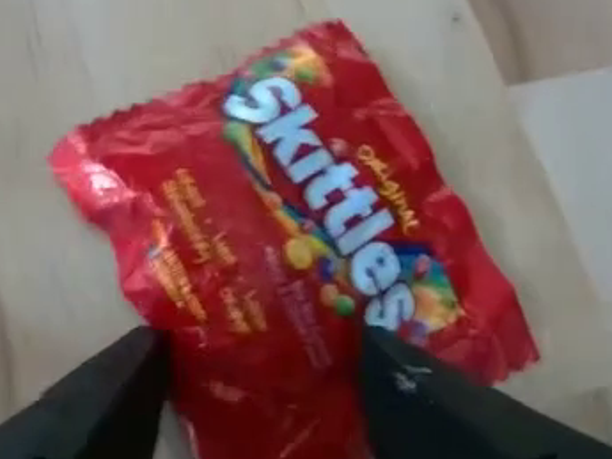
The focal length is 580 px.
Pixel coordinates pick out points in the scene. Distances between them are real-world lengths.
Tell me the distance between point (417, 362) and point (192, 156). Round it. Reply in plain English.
Straight-line distance, point (417, 362) to point (192, 156): 5 cm.

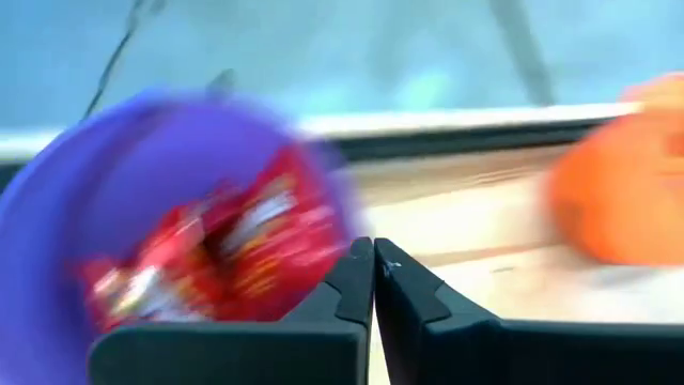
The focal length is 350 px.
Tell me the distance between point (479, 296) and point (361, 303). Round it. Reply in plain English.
Straight-line distance, point (479, 296) to point (361, 303): 24 cm.

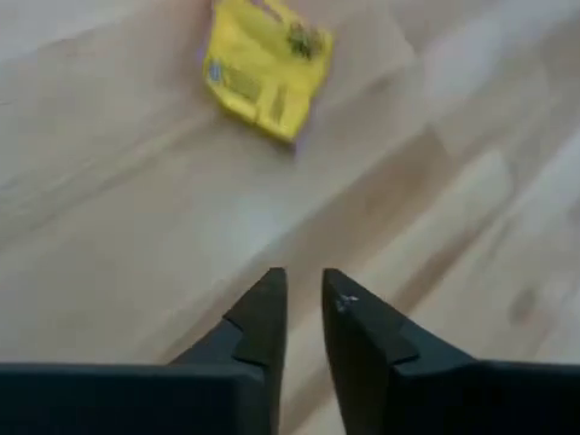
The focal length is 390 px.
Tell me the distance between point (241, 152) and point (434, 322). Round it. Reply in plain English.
Straight-line distance, point (241, 152) to point (434, 322): 16 cm.

